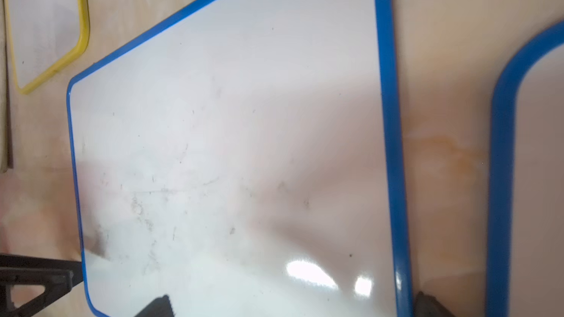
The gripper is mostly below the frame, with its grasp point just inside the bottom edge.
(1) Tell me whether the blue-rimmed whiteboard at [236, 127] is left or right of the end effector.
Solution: Left
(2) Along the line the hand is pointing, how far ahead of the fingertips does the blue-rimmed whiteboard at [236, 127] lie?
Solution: 6.7 cm
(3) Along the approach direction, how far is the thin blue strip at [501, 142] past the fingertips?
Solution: 1.3 cm
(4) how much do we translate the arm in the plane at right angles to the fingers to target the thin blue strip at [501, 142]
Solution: 6.7 cm to the right / 6.0 cm up
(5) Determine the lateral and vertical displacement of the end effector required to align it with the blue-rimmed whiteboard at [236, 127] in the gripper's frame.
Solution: 2.8 cm to the left / 4.7 cm up
